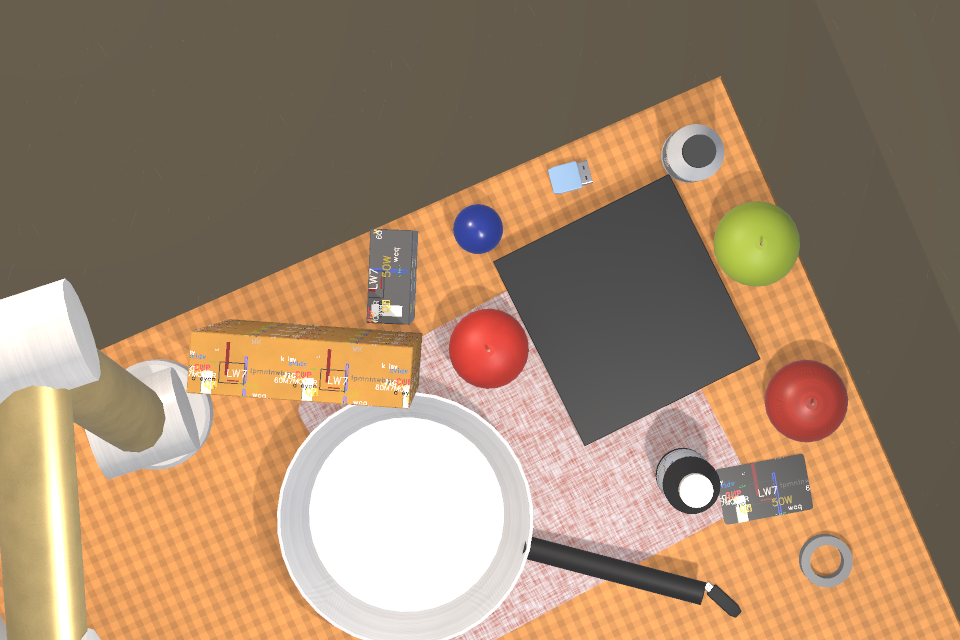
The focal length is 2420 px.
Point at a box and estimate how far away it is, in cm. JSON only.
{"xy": [305, 363], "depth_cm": 199.5}
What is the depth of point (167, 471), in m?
2.308
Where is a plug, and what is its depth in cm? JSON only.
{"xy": [723, 600], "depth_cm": 230.3}
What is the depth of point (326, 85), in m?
3.218
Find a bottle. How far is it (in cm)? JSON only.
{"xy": [687, 481], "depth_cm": 215.6}
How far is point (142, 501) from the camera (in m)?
2.309
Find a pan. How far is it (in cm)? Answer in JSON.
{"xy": [421, 524], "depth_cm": 230.3}
